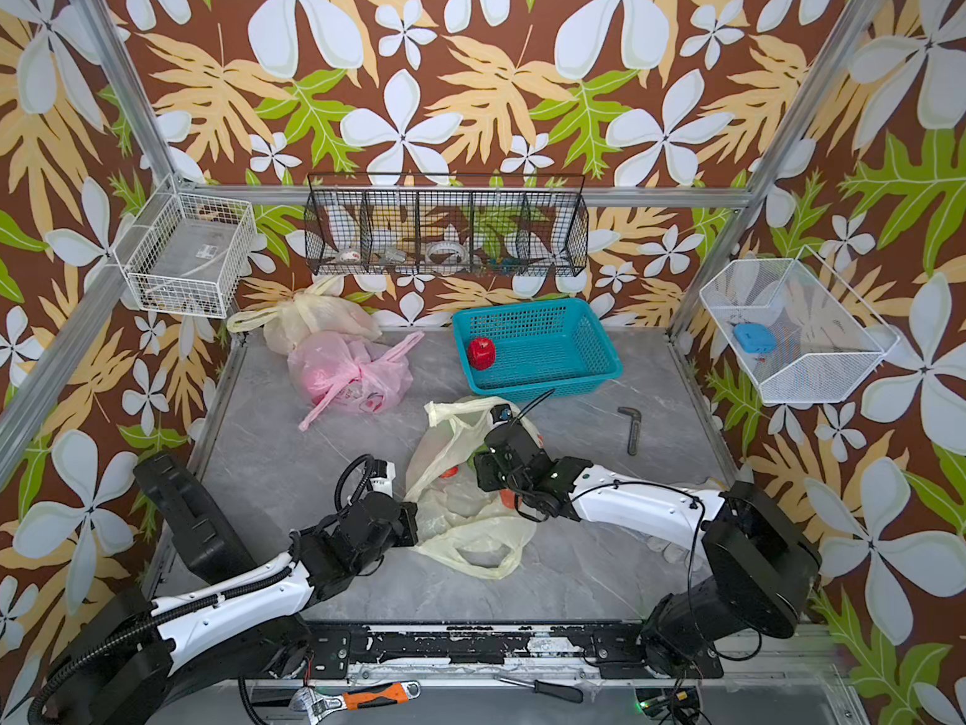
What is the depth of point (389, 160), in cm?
90.7
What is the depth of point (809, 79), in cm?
79.2
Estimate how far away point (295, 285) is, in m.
1.157
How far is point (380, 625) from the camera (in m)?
0.795
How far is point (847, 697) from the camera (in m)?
0.723
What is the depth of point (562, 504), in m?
0.626
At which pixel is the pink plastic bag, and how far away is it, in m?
(359, 378), 1.011 m
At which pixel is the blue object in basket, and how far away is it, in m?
(754, 337), 0.849 m
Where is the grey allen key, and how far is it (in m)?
(636, 414), 1.053 m
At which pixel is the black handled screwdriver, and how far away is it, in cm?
(568, 692), 71.4 cm
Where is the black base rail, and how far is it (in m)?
(330, 650), 0.757 m
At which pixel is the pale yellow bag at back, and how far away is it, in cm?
(317, 308), 107.0 cm
